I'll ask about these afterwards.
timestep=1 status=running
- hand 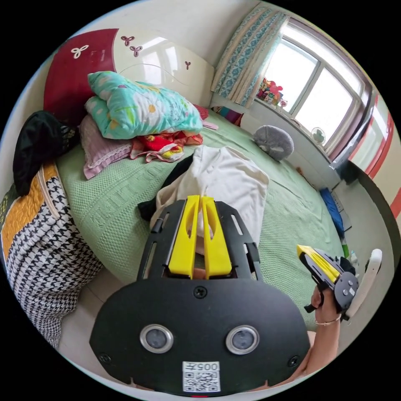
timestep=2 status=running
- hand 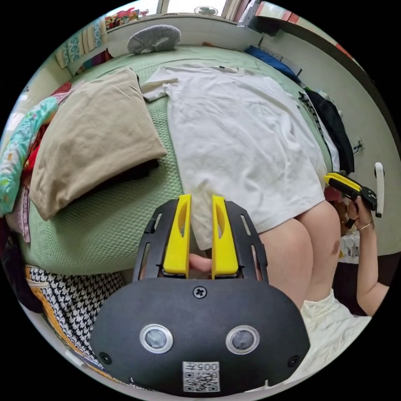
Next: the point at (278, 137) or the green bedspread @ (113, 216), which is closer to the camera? the green bedspread @ (113, 216)
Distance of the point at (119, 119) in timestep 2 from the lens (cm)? 14.5cm
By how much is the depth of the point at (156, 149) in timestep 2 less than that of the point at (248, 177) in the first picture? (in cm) 16.7cm
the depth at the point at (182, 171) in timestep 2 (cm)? 20.6cm
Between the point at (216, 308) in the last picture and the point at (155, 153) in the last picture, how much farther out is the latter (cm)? 13.3cm
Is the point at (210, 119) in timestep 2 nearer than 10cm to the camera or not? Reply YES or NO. NO
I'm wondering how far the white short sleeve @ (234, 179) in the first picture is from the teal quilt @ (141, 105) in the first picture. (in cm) 34.0cm
